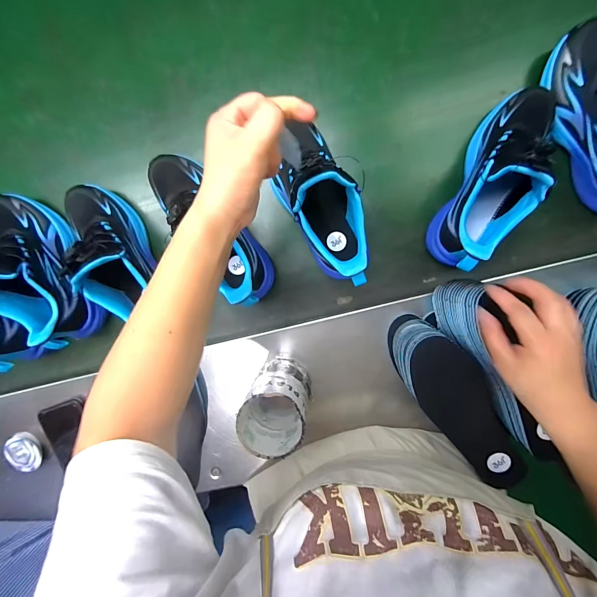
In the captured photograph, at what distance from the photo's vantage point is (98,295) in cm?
41.4

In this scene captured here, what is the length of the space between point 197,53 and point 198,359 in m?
0.44

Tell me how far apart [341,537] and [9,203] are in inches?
22.85

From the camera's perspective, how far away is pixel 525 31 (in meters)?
0.43

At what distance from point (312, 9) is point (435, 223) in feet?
1.11

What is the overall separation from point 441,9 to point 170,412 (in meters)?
0.59

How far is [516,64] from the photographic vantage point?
1.428 feet

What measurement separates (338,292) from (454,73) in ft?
1.14

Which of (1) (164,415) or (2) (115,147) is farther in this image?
(2) (115,147)

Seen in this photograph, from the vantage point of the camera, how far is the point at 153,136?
1.506ft

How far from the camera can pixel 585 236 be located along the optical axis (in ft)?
1.47

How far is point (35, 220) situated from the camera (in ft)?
1.49

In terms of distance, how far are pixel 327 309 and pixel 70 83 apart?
50.8cm

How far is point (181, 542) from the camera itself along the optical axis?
20.1cm

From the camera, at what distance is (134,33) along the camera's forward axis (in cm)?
43.3

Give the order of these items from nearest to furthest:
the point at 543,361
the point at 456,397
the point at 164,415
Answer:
1. the point at 164,415
2. the point at 543,361
3. the point at 456,397

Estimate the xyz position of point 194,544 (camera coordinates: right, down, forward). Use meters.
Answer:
(-0.070, 0.166, 0.210)

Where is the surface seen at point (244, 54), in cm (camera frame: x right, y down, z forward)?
(-7.6, -34.5, 44.1)

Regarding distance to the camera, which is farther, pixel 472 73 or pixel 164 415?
pixel 472 73

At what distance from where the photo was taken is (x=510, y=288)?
30.3cm

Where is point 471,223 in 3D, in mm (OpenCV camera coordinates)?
(242, -105, 437)

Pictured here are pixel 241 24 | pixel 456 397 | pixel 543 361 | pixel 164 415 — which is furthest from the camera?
pixel 241 24

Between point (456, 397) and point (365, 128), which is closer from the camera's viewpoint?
point (456, 397)
